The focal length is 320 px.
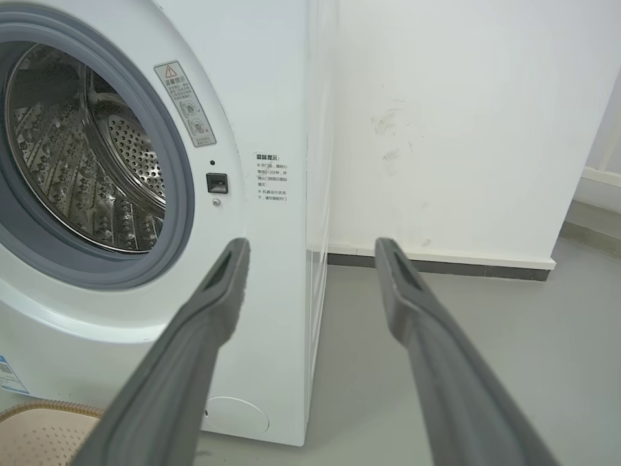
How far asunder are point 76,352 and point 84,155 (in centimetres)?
43.5

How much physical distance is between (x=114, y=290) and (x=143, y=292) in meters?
0.047

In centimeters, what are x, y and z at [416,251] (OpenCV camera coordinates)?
(33.1, 5.7, 100.6)

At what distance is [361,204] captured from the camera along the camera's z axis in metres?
0.966

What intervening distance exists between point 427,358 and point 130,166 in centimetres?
87.8

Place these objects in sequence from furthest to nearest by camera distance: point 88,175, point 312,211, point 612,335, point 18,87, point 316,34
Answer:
point 612,335 → point 88,175 → point 18,87 → point 312,211 → point 316,34

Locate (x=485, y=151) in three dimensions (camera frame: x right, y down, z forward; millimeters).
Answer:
(466, -217, 847)

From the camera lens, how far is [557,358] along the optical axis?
2.407ft

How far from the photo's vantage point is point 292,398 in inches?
18.96

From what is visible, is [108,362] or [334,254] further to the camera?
[334,254]

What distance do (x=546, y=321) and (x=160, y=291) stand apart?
93.7 centimetres

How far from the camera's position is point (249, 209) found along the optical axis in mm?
336

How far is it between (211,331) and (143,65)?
320 mm

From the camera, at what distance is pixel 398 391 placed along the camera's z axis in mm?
666

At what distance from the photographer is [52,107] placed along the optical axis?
60.9 centimetres

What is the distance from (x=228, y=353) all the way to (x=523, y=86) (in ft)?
2.902

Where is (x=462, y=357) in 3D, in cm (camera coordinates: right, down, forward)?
(3.5, 2.9, 7.3)

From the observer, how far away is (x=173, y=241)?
1.282 feet

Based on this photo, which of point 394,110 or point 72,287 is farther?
point 394,110

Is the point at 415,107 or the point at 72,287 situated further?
the point at 415,107

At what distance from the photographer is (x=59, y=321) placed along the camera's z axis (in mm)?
482

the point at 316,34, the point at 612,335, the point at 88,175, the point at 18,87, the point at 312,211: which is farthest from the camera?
the point at 612,335

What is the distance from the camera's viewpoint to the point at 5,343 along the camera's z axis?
52.3 centimetres
